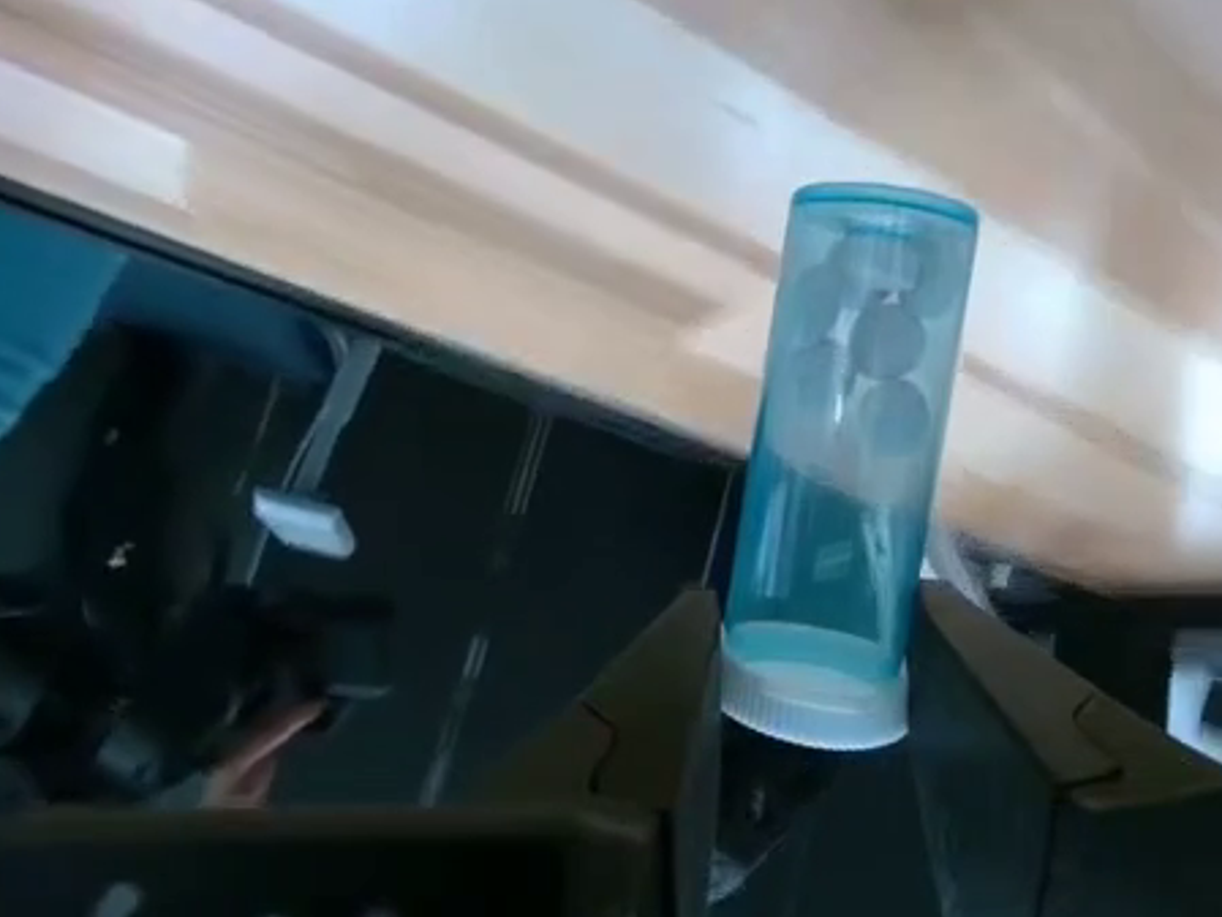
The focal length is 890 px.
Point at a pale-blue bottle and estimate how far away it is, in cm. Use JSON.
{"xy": [845, 447], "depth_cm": 10.2}
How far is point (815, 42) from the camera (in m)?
0.113
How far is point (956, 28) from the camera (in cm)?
10.7
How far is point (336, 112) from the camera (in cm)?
14.6
